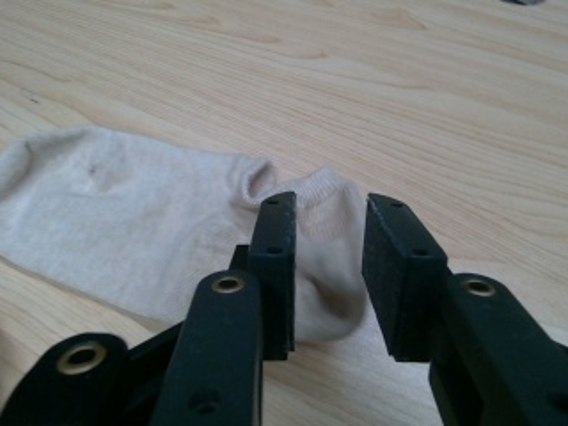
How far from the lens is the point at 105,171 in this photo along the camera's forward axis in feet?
0.61

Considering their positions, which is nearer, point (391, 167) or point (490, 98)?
point (391, 167)

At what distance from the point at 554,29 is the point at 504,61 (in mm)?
60

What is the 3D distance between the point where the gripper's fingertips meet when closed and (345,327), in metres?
0.04

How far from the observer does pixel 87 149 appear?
194 millimetres

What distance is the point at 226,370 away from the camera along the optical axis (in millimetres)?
52

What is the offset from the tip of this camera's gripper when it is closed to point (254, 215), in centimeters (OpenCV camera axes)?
(-2.6, -0.5, 5.8)

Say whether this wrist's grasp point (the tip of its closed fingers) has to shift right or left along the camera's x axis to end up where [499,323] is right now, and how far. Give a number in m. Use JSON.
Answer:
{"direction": "right", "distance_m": 0.021}

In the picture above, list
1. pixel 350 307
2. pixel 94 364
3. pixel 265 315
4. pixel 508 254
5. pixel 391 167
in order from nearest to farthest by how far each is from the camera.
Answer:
pixel 94 364 → pixel 265 315 → pixel 350 307 → pixel 508 254 → pixel 391 167

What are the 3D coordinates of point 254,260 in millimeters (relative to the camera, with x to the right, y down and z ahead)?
(-6, 9, 76)

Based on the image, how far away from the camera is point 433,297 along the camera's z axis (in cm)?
7.4

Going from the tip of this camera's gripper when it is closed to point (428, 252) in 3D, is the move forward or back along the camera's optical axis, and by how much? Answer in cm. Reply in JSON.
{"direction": "back", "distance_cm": 3.8}

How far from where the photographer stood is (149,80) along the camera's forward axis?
8.83 inches

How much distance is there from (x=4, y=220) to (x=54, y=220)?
0.070 ft

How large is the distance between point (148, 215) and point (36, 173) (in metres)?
0.06

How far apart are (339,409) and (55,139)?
181 millimetres

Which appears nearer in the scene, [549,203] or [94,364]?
[94,364]

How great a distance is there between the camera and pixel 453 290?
0.224 ft

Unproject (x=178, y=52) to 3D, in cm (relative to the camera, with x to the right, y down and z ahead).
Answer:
(-6.5, -9.9, 24.0)

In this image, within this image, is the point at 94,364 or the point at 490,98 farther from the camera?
the point at 490,98

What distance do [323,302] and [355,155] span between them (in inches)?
3.32

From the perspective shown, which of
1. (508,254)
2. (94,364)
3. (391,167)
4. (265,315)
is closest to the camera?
(94,364)

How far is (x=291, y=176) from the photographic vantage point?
0.18m

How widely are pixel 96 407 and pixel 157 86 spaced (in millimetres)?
203

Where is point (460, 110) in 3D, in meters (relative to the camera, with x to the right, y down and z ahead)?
(0.098, -0.056, 0.208)

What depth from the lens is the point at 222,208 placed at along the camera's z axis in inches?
6.81

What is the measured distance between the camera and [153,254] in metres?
0.16
